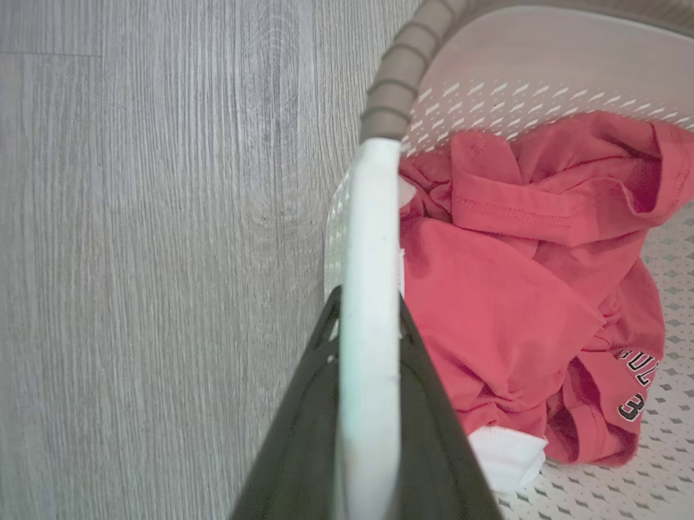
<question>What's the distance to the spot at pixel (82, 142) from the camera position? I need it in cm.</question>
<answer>21.9 cm</answer>
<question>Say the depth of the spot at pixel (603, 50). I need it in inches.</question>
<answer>5.3 in</answer>
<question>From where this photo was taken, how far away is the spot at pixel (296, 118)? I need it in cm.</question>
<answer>24.7 cm</answer>
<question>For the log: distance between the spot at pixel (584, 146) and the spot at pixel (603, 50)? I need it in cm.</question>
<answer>5.7 cm</answer>
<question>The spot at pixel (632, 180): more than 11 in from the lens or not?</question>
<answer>no</answer>
